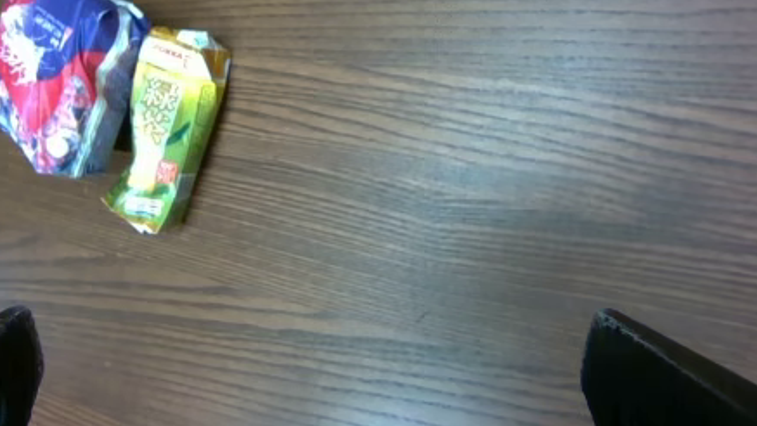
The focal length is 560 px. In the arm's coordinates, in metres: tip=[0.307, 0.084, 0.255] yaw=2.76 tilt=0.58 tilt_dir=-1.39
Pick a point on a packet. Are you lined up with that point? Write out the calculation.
Packet: at (181, 77)
Going straight down, the gripper lands at: (452, 212)
Gap right in the picture ≈ -0.173 m
Gap up in the picture ≈ 0.087 m
Picture right, in the arm's axes = (cos(yaw), sin(yaw)) = (cos(2.76), sin(2.76)) = (-0.928, 0.372)
Picture up, in the arm's axes = (-sin(yaw), cos(yaw)) = (-0.372, -0.928)
Move = gap right · picture right + gap up · picture up = -0.173 · (-0.928, 0.372) + 0.087 · (-0.372, -0.928) = (0.128, -0.145) m
Target = tip + move = (0.307, 0.084) + (0.128, -0.145) = (0.435, -0.061) m
Distance to move = √(0.128² + (-0.145)²) = 0.193 m
Lined up (within 0.02 m)? 0.193 ≥ 0.02, so no
